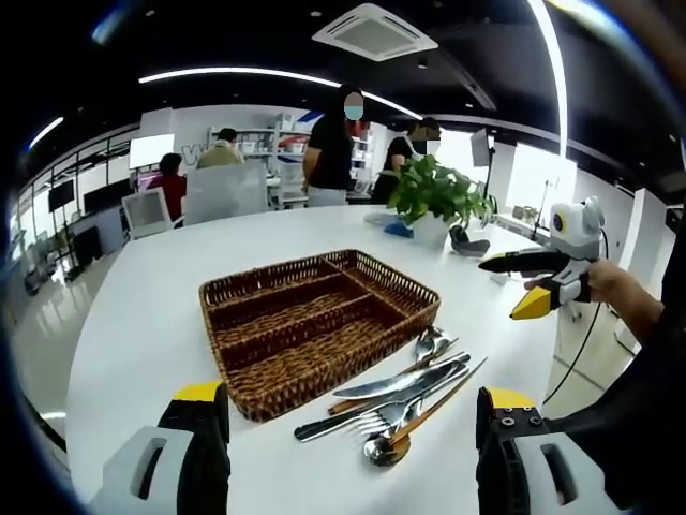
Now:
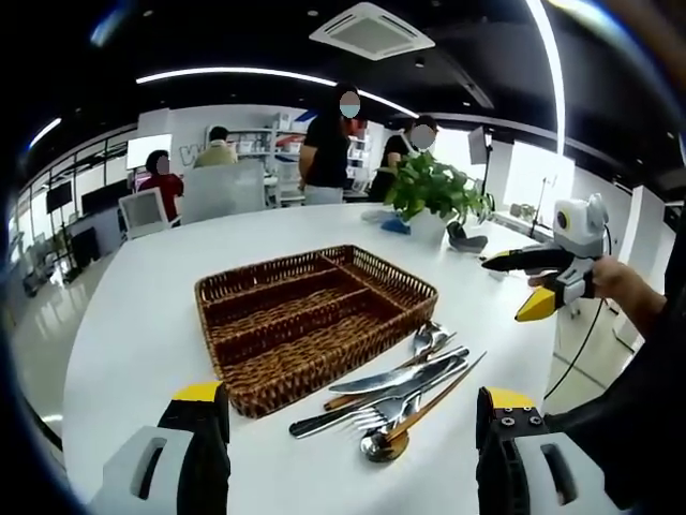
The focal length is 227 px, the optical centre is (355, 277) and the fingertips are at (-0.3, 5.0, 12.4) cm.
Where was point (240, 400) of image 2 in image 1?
[246, 405]
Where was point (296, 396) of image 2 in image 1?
[301, 400]
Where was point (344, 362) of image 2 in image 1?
[348, 367]
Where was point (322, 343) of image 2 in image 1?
[326, 348]
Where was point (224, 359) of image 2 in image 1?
[230, 365]
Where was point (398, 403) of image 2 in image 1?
[400, 408]
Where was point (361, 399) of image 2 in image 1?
[364, 404]
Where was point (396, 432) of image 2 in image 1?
[398, 437]
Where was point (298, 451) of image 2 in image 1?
[302, 454]
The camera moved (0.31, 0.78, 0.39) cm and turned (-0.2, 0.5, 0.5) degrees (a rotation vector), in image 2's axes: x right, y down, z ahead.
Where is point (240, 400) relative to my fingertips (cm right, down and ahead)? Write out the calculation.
Match in image 1: (246, 405)
Lens distortion: too large to triangulate
Depth ~ 16.8 cm
Right of the camera ~ -10.7 cm
Down from the camera ~ 11.4 cm
Offset = (right, down, depth) - fingertips = (-10.7, 11.4, 16.8) - (-0.3, 5.0, 12.4) = (-10.4, 6.4, 4.4) cm
Would closing now pinch that exact spot? no
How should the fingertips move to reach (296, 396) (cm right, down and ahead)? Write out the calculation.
Match in image 1: (301, 400)
Lens distortion: too large to triangulate
Depth ~ 21.6 cm
Right of the camera ~ -6.4 cm
Down from the camera ~ 12.9 cm
Offset = (right, down, depth) - fingertips = (-6.4, 12.9, 21.6) - (-0.3, 5.0, 12.4) = (-6.1, 7.9, 9.2) cm
Would closing now pinch that exact spot? no
